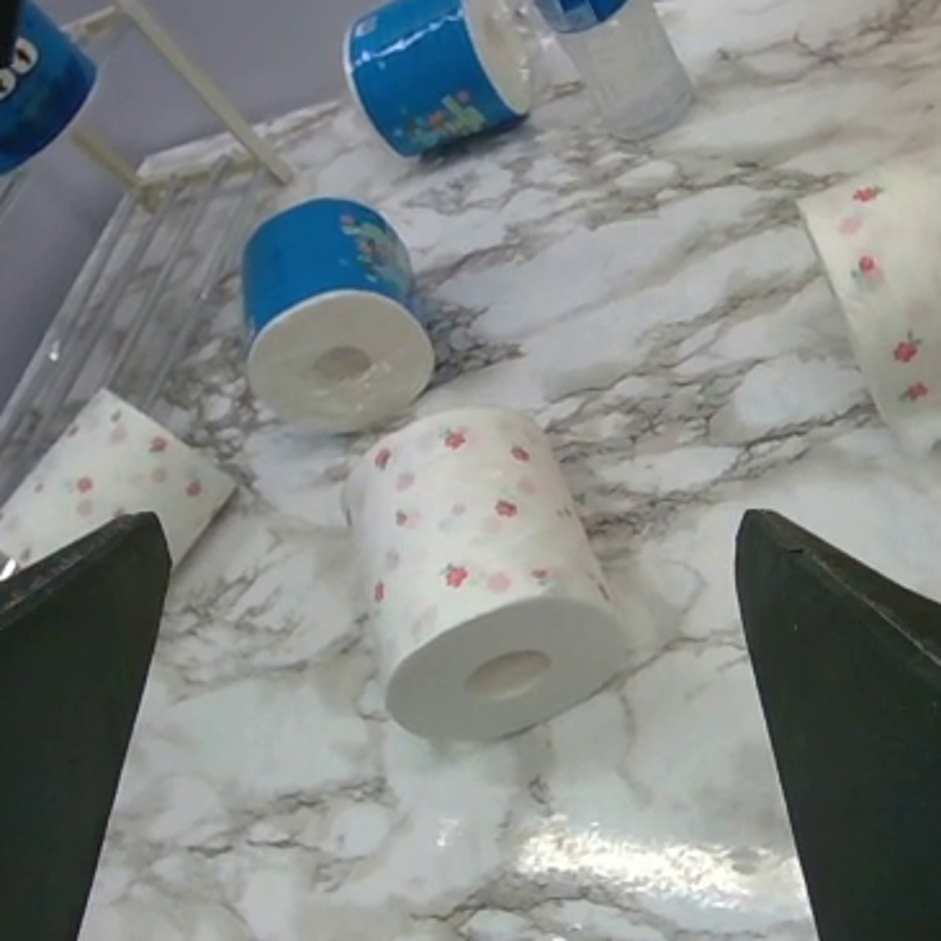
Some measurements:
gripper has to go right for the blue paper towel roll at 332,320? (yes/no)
No.

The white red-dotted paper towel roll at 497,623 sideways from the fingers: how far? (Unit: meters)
Estimate: 0.012 m right.

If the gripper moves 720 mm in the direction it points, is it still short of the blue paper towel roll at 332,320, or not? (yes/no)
No.

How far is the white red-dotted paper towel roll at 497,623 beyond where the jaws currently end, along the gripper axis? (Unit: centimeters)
It's 11.6 cm.

